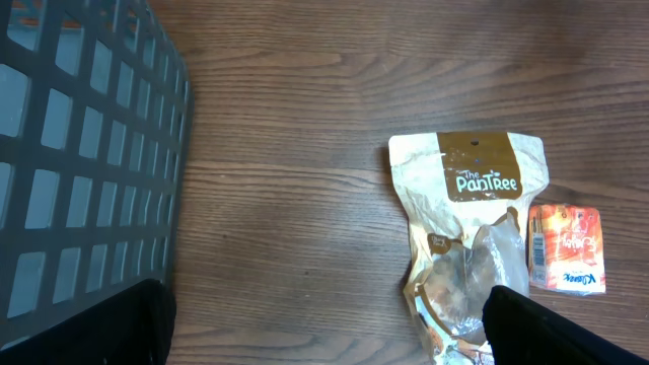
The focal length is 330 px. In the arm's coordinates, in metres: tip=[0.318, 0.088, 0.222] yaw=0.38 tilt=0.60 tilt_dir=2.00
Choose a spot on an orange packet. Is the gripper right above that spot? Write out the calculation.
Orange packet: at (566, 243)
Spot straight below the gripper: (331, 251)
Offset right in the picture ≈ 0.209 m
Offset up in the picture ≈ 0.010 m
Picture right, in the arm's axes = (cos(yaw), sin(yaw)) = (cos(0.38), sin(0.38)) = (0.929, 0.371)
Picture up, in the arm's axes = (-sin(yaw), cos(yaw)) = (-0.371, 0.929)
Move = offset right × picture right + offset up × picture up = 0.209 × (0.929, 0.371) + 0.010 × (-0.371, 0.929) = (0.190, 0.087) m
Goal = tip + move = (0.318, 0.088) + (0.190, 0.087) = (0.508, 0.175) m
Length of the move = √(0.190² + 0.087²) = 0.209 m
Lined up (within 0.02 m)? 0.209 ≥ 0.02, so no
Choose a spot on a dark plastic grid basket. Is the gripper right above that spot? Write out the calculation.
Dark plastic grid basket: at (97, 96)
Spot straight below the gripper: (331, 251)
Offset right in the picture ≈ -0.126 m
Offset up in the picture ≈ 0.089 m
Picture right, in the arm's axes = (cos(yaw), sin(yaw)) = (cos(0.38), sin(0.38)) = (0.929, 0.371)
Picture up, in the arm's axes = (-sin(yaw), cos(yaw)) = (-0.371, 0.929)
Move = offset right × picture right + offset up × picture up = -0.126 × (0.929, 0.371) + 0.089 × (-0.371, 0.929) = (-0.150, 0.036) m
Goal = tip + move = (0.318, 0.088) + (-0.150, 0.036) = (0.168, 0.124) m
Length of the move = √((-0.150)² + 0.036²) = 0.154 m
Lined up (within 0.02 m)? 0.154 ≥ 0.02, so no
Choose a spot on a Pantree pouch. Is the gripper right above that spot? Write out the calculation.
Pantree pouch: at (470, 176)
Spot straight below the gripper: (331, 251)
Offset right in the picture ≈ 0.117 m
Offset up in the picture ≈ 0.067 m
Picture right, in the arm's axes = (cos(yaw), sin(yaw)) = (cos(0.38), sin(0.38)) = (0.929, 0.371)
Picture up, in the arm's axes = (-sin(yaw), cos(yaw)) = (-0.371, 0.929)
Move = offset right × picture right + offset up × picture up = 0.117 × (0.929, 0.371) + 0.067 × (-0.371, 0.929) = (0.084, 0.106) m
Goal = tip + move = (0.318, 0.088) + (0.084, 0.106) = (0.402, 0.194) m
Length of the move = √(0.084² + 0.106²) = 0.135 m
Lined up (within 0.02 m)? 0.135 ≥ 0.02, so no
